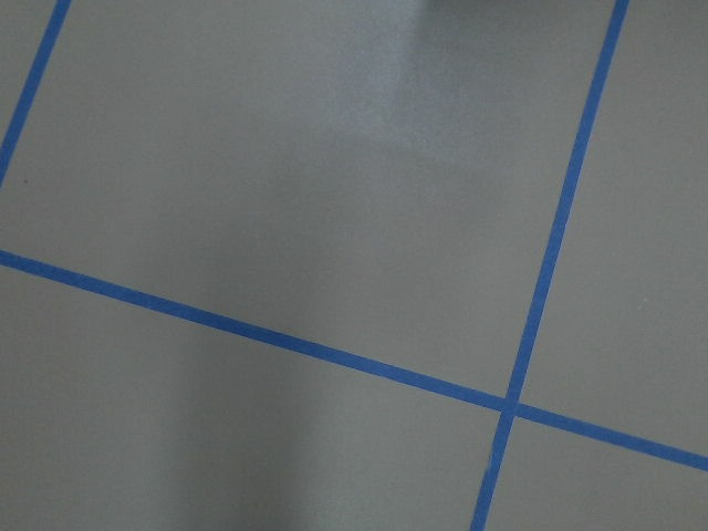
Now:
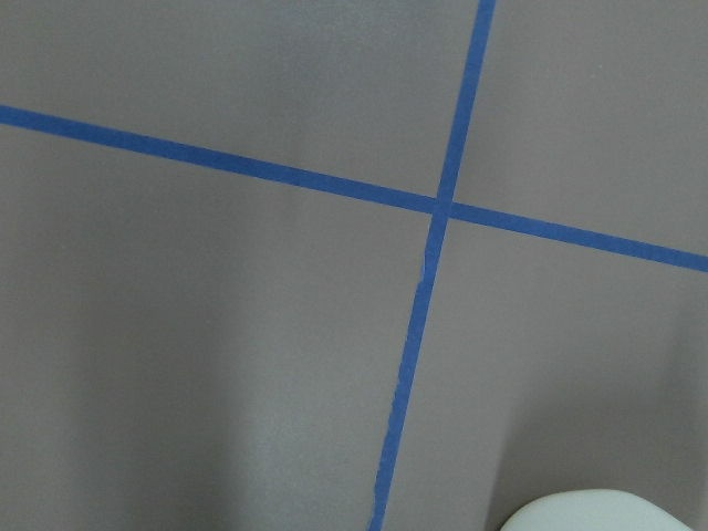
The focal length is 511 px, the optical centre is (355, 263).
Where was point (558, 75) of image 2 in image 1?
[611, 304]
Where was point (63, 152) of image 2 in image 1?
[211, 338]
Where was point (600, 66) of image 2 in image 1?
[647, 299]
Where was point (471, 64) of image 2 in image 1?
[540, 291]
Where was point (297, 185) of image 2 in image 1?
[390, 378]
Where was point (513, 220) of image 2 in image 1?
[570, 423]
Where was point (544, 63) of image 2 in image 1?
[600, 294]
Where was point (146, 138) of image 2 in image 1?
[276, 332]
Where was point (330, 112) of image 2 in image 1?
[422, 321]
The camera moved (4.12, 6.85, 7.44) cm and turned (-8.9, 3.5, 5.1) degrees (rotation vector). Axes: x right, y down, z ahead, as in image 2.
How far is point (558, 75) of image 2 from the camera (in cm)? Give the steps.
In image 1: (611, 304)
Lens distortion: small
Corrected for the turn = (611, 304) rotated by (8.9, -3.5, -5.1) degrees = (573, 203)
Parallax in y = 203 - 75 = 128 px
Pixels from centre = 203 - 263 = -60 px
Depth = (focal length × move down - pixels from centre × move ahead) / parallax = (511 × 6.85 - (-60) × 7.44) / 128 = (3500.35 - (-446.4)) / 128 = 3946.75 / 128 = 30.8 cm
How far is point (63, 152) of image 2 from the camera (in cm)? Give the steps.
In image 1: (211, 338)
Lens distortion: small
Corrected for the turn = (211, 338) rotated by (8.9, -3.5, -5.1) degrees = (183, 273)
Parallax in y = 273 - 152 = 121 px
Pixels from centre = 273 - 263 = 10 px
Depth = (focal length × move down - pixels from centre × move ahead) / parallax = (511 × 6.85 - 10 × 7.44) / 121 = (3500.35 - 74.4) / 121 = 3425.95 / 121 = 28.3 cm
